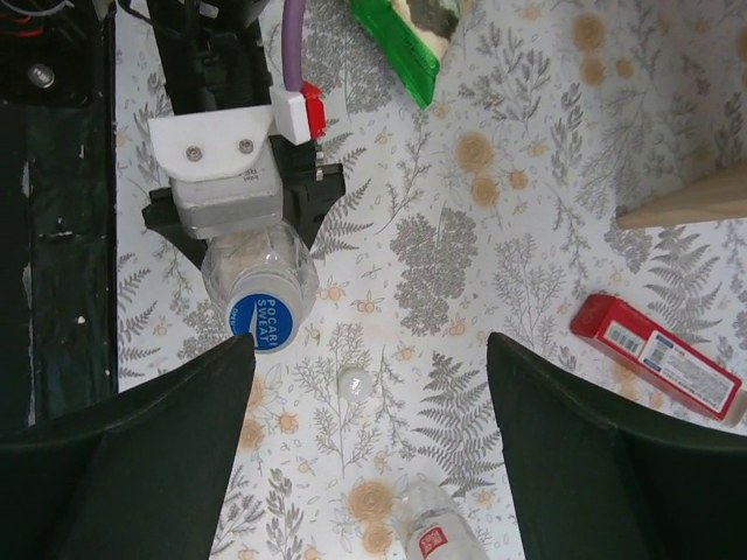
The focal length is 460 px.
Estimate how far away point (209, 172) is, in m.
0.173
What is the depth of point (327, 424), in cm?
44.8
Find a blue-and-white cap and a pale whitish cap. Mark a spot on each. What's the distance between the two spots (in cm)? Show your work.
Blue-and-white cap: at (259, 321), depth ≈ 17.9 cm
Pale whitish cap: at (353, 380), depth ≈ 44.3 cm
Difference across the image ≈ 8.2 cm
Depth difference = 44.3 − 17.9 = 26.4 cm
Total distance = √(difference across the image² + depth difference²) = √(8.2² + 26.4²) = 27.6 cm
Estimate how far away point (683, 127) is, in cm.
50.2
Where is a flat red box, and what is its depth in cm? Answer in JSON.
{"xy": [660, 356], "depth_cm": 46.3}
